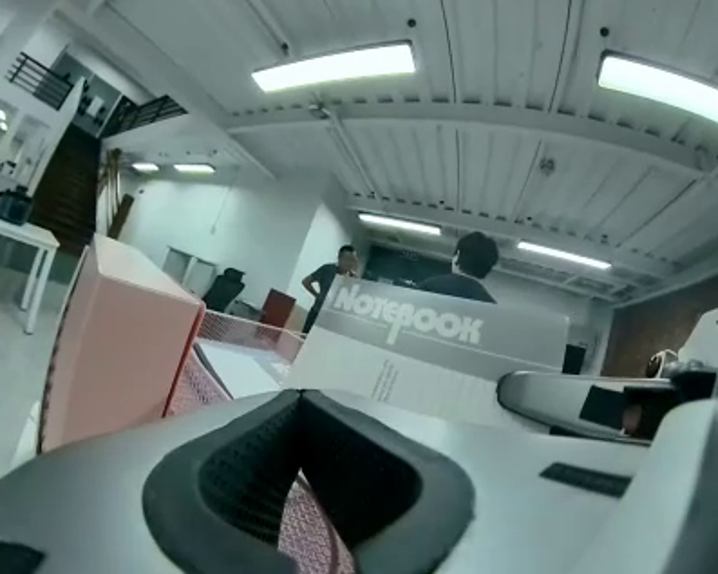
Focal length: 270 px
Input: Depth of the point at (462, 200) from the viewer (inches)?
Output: The point at (462, 200) lies at roughly 132.7 in from the camera.
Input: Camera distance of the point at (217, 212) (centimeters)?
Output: The point at (217, 212) sits 391.1 cm from the camera.
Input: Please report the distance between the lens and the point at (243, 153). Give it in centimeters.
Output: The z-distance from the camera to the point at (243, 153) is 314.3 cm.
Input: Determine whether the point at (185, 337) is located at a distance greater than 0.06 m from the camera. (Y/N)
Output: Y
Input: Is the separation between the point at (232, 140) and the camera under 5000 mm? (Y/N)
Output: Y
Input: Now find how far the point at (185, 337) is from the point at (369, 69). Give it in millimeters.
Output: The direct distance between the point at (369, 69) and the point at (185, 337) works out to 1783 mm.
